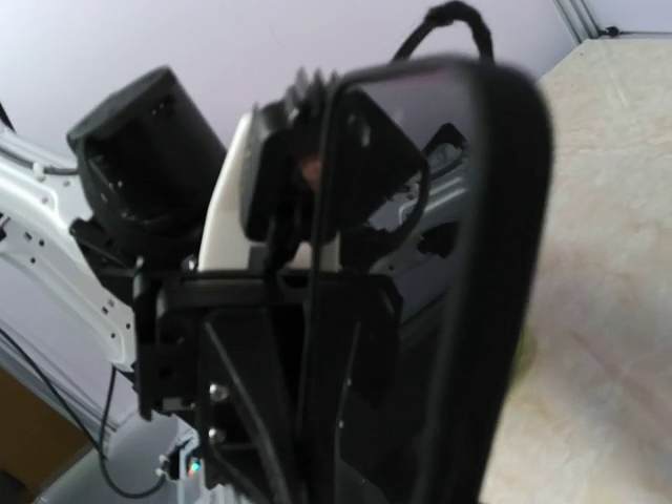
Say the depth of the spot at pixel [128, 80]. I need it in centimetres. 67cm
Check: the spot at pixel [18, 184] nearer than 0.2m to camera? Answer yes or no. no
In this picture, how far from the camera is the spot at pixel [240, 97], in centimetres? 71cm
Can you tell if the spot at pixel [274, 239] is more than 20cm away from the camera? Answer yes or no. no
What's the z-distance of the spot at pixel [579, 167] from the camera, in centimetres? 54cm
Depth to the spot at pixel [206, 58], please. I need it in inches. 27in
